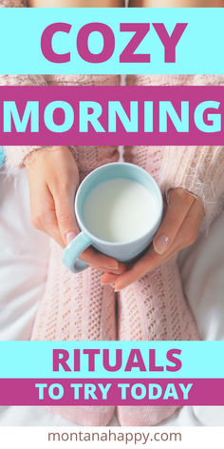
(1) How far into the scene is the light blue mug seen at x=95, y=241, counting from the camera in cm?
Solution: 62.5 centimetres
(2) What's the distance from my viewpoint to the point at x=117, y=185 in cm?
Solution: 65.2 centimetres
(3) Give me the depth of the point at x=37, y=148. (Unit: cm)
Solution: 76.8 centimetres
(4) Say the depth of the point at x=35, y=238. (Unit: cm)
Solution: 85.5 centimetres
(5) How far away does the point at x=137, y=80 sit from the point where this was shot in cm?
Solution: 82.3 centimetres
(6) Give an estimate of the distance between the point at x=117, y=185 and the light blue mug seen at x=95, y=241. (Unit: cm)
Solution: 6.2 centimetres
